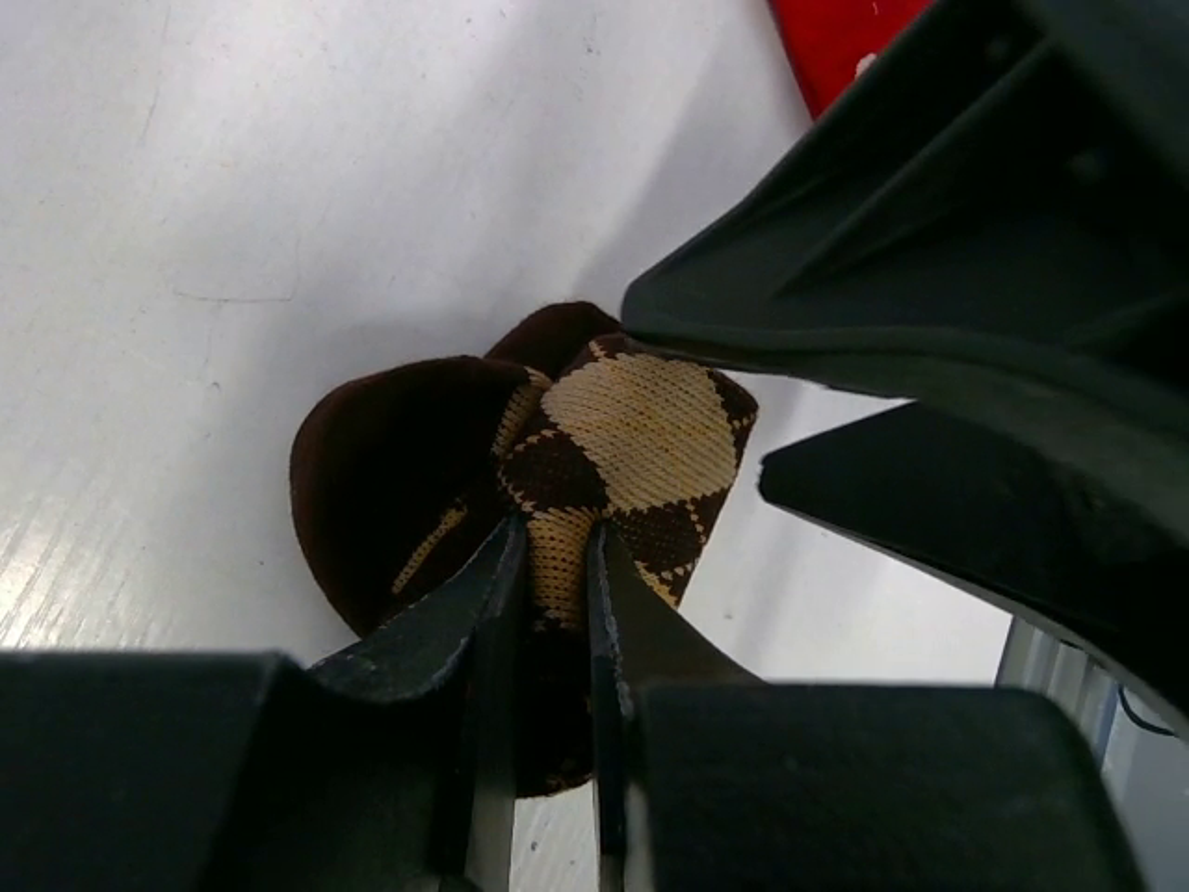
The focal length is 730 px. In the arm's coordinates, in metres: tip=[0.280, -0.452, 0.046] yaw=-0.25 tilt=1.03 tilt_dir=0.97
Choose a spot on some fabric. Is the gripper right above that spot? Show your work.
Fabric: at (587, 428)
Spot straight below the gripper: (502, 528)
Offset right in the image: about 0.000 m
Offset up in the image: about 0.021 m
Image right, in the arm's axes = (cos(yaw), sin(yaw)) = (cos(-0.25), sin(-0.25)) = (0.969, -0.247)
Image up, in the arm's axes = (-sin(yaw), cos(yaw)) = (0.247, 0.969)
Move = offset right * image right + offset up * image up = 0.000 * (0.969, -0.247) + 0.021 * (0.247, 0.969) = (0.005, 0.020) m
New position = tip + move = (0.280, -0.452) + (0.005, 0.020) = (0.285, -0.432) m
Distance to move = sqrt(0.005^2 + 0.020^2) = 0.021 m
Lined up (within 0.02 m)? 0.021 >= 0.02, so no
